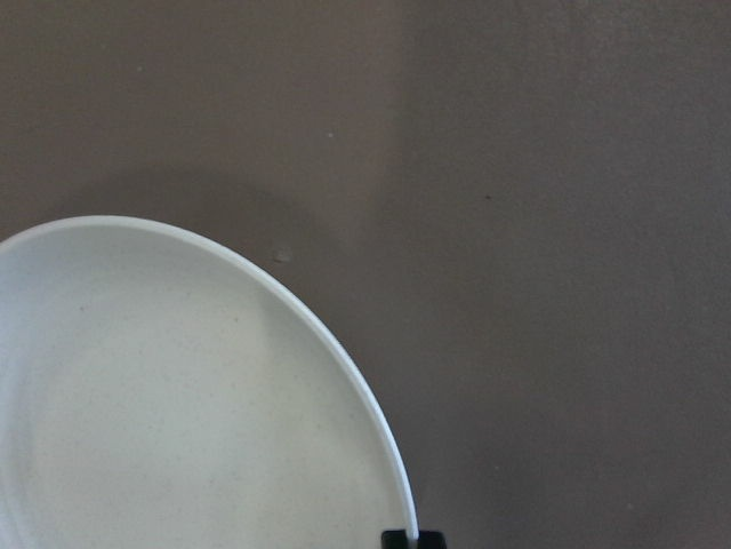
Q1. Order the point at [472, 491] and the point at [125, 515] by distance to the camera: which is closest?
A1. the point at [472, 491]

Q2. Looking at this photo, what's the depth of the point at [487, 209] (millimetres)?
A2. 170mm

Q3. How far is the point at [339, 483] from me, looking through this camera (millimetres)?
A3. 181mm

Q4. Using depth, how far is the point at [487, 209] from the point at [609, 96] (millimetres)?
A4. 48mm

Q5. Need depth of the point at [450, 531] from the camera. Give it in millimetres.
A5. 182mm

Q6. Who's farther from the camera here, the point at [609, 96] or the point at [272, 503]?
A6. the point at [272, 503]

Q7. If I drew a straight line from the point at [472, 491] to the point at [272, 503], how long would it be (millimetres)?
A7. 71mm

